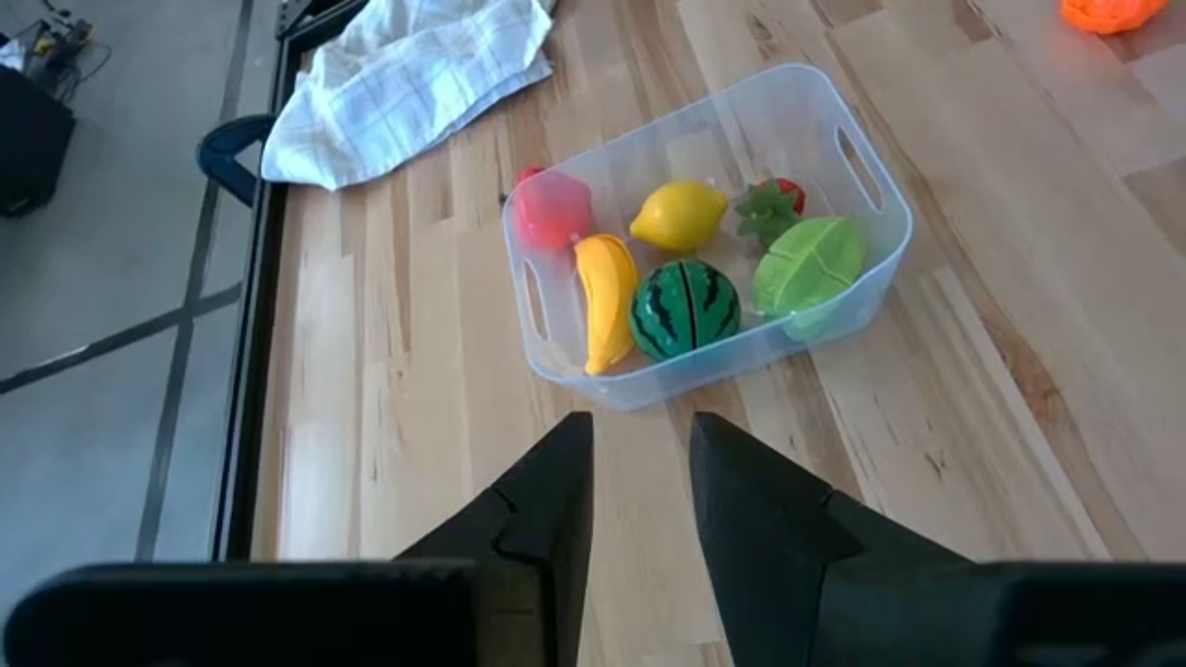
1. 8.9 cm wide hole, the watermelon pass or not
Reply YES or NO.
YES
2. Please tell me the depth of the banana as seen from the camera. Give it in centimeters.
35.2 cm
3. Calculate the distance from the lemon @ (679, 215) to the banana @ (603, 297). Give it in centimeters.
6.7 cm
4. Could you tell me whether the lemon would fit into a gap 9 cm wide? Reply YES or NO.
YES
